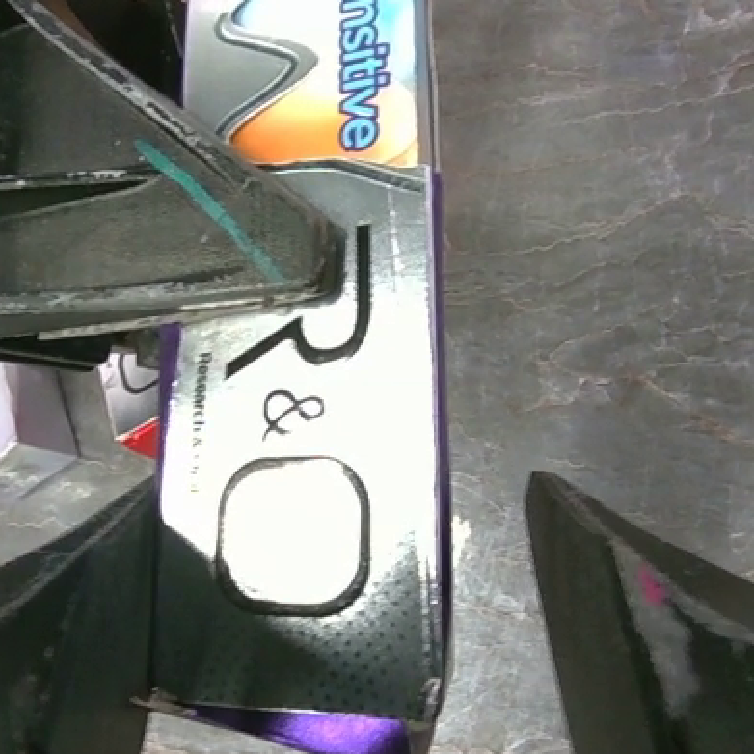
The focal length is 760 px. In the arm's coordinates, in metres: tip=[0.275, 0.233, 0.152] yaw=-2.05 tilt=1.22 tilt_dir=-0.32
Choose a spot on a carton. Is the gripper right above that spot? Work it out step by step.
Carton: at (301, 635)
Where the gripper would land: (355, 492)
Gap right in the image ≈ 0.006 m, ignoring height (the point only appears left of the landing spot because of the viewpoint)
Gap up in the image ≈ -0.027 m
Image right, in the arm's axes = (cos(yaw), sin(yaw)) = (cos(-2.05), sin(-2.05)) = (-0.461, -0.887)
Image up, in the arm's axes = (-sin(yaw), cos(yaw)) = (0.887, -0.461)
Move = gap right × image right + gap up × image up = 0.006 × (-0.461, -0.887) + (-0.027) × (0.887, -0.461) = (-0.027, 0.007) m
New position = tip + move = (0.275, 0.233) + (-0.027, 0.007) = (0.248, 0.240) m
Distance to move = √((-0.027)² + 0.007²) = 0.028 m
Lined up (within 0.02 m)? 0.028 ≥ 0.02, so no
